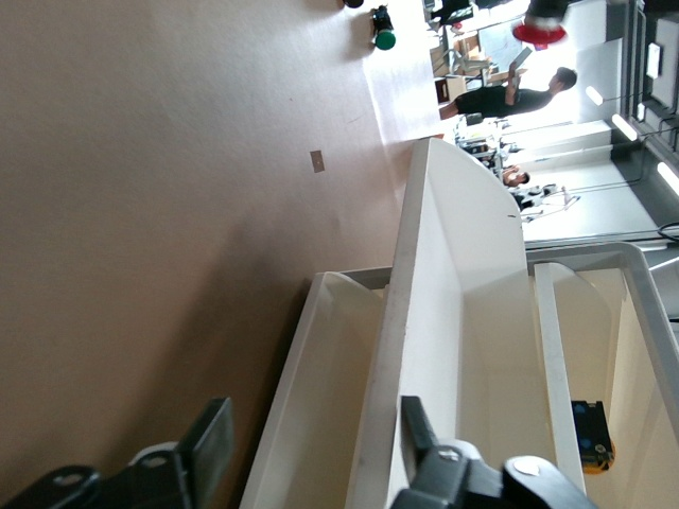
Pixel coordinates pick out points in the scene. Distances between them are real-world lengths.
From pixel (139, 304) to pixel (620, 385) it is 37 cm.
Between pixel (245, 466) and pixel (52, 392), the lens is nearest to pixel (52, 392).
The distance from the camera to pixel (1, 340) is 17 cm.
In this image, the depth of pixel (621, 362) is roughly 34 cm.
